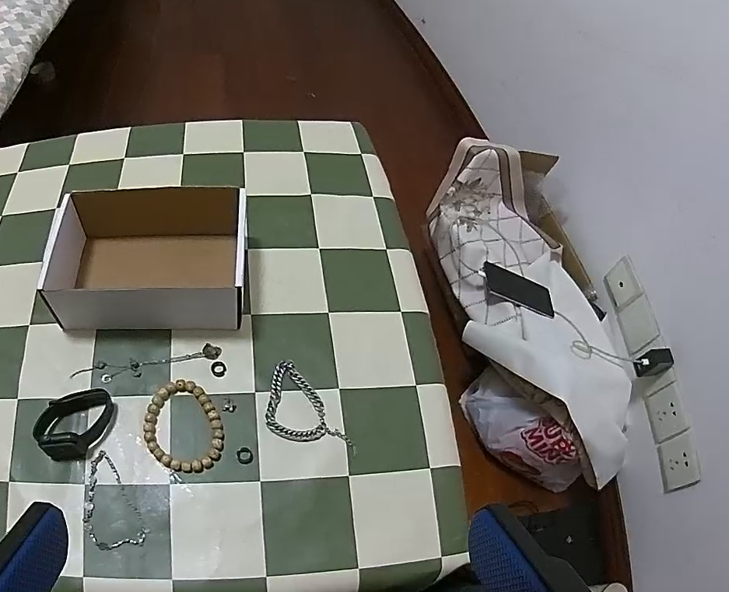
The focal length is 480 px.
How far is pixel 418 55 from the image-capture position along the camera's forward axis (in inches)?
69.07

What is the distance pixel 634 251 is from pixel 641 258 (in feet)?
0.075

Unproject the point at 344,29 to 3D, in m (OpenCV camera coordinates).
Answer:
(-0.030, -1.128, 1.803)

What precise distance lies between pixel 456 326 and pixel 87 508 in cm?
88.1

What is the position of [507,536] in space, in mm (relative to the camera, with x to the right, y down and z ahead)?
(33, 49, 90)

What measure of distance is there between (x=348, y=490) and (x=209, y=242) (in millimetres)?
292

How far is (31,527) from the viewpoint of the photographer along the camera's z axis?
0.074m

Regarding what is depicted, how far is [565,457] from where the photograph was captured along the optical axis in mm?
754

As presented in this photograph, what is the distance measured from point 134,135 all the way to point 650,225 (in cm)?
89.3

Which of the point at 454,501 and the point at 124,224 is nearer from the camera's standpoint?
the point at 454,501

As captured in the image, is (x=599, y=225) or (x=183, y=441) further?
(x=599, y=225)

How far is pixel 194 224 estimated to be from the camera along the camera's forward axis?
481 mm

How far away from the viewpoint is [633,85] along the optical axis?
0.798m

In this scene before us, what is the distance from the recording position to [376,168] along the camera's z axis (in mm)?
617

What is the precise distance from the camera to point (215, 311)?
0.413m

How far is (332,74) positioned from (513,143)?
68.5cm

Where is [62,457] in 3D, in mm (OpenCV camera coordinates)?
(-257, 135, 335)

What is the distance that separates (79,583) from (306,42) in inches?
72.79

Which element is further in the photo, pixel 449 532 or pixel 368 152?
pixel 368 152

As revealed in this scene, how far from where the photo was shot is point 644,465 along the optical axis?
79.2cm

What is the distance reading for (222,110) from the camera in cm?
133.3

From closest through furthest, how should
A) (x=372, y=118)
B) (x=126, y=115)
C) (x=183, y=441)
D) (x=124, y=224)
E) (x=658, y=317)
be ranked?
(x=183, y=441) < (x=124, y=224) < (x=658, y=317) < (x=126, y=115) < (x=372, y=118)

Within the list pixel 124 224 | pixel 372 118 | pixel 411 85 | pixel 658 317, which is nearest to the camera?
pixel 124 224
